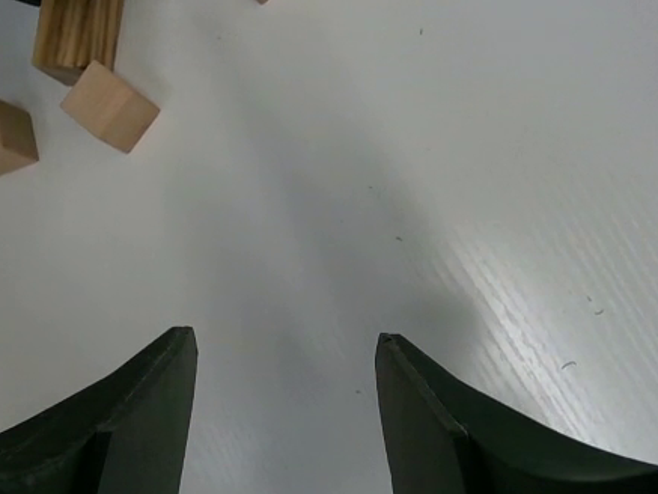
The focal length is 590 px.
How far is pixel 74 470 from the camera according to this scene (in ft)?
0.231

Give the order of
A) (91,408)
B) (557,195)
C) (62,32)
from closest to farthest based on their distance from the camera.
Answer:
(91,408) < (557,195) < (62,32)

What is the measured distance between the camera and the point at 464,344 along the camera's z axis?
0.881ft

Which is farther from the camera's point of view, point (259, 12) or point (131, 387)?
point (259, 12)

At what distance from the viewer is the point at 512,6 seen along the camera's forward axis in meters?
0.283

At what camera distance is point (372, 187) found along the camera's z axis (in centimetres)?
28.4

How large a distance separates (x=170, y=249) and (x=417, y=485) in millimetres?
218

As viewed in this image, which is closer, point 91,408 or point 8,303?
point 91,408

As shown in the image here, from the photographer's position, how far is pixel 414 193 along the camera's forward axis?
28.0 centimetres

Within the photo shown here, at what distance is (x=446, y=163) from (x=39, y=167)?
0.714ft

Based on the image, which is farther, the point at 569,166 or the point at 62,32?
the point at 62,32

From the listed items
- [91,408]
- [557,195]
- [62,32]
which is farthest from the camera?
[62,32]

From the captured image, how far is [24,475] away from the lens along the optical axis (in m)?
0.059

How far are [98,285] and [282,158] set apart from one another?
117 millimetres

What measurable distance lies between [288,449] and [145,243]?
0.415 ft

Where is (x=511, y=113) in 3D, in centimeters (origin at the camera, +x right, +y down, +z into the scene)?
(8.3, -6.1, 27.7)

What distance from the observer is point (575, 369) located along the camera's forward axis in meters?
0.259

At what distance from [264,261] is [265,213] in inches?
0.94

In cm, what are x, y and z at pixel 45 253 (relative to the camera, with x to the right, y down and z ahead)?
(-15.4, 0.4, 31.2)

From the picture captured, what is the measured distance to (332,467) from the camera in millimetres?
272

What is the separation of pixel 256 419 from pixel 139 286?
91 mm

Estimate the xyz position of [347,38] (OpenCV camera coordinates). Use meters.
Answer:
(0.009, -0.102, 0.295)

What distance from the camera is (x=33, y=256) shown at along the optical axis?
0.313m
